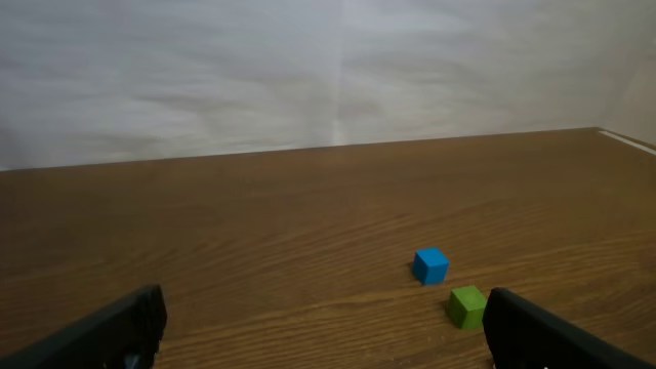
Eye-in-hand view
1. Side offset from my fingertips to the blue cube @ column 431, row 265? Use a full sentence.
Seen from the wrist camera, the blue cube @ column 431, row 265 is offset from the fingertips by 10.1cm to the right.
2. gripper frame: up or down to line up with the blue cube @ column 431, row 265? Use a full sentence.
In the gripper frame, pointing straight at the blue cube @ column 431, row 265 requires the gripper to move down.
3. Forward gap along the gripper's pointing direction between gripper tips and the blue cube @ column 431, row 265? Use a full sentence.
Moving straight along its axis, the tool tip reaches the level of the blue cube @ column 431, row 265 after 20.6cm.
